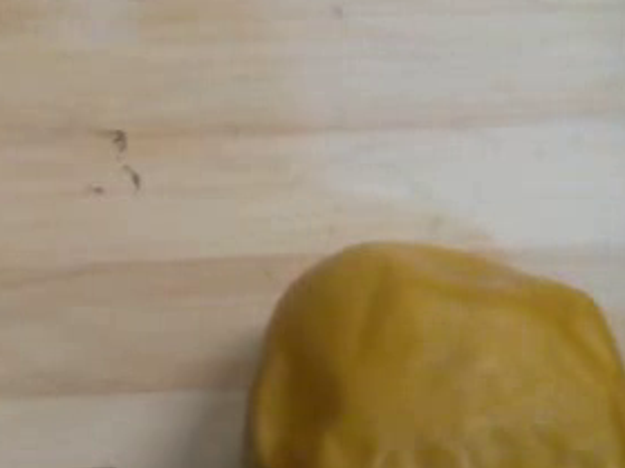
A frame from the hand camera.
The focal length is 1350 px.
- Between the point at <384, 399> and the point at <115, 350>, which is at greater depth?
- the point at <115, 350>
- Give me the depth of the point at <227, 328>. No need to be exact.
- 23 cm
- Distance of the point at <144, 193> relative to the point at <384, 399>? No need to be exact.
- 7 cm
- What's the z-distance of the point at <216, 350> from the camera? No need to be exact.
- 23 cm
- If I'm looking through this camera, how far away is the point at <446, 104>? No need to be exact.
- 25 cm
